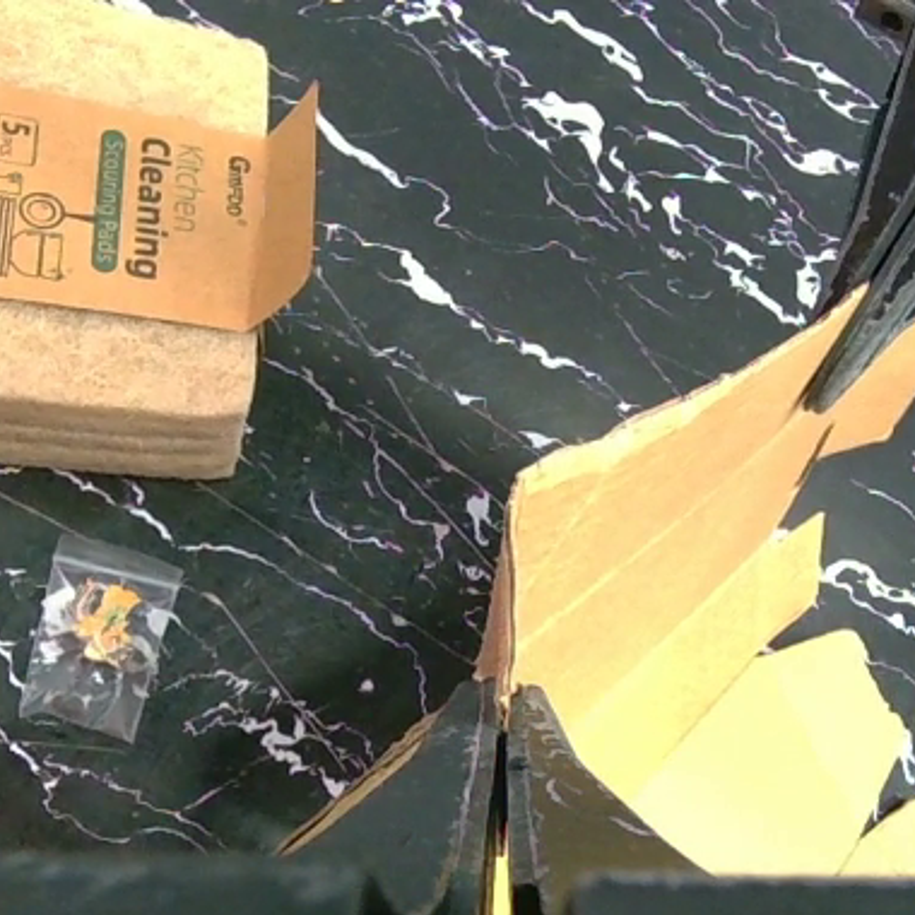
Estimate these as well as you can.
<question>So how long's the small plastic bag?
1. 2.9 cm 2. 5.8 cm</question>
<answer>2</answer>
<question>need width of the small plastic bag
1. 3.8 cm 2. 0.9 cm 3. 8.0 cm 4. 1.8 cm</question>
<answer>1</answer>
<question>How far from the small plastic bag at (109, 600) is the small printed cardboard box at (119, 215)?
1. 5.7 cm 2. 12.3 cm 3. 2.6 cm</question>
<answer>2</answer>
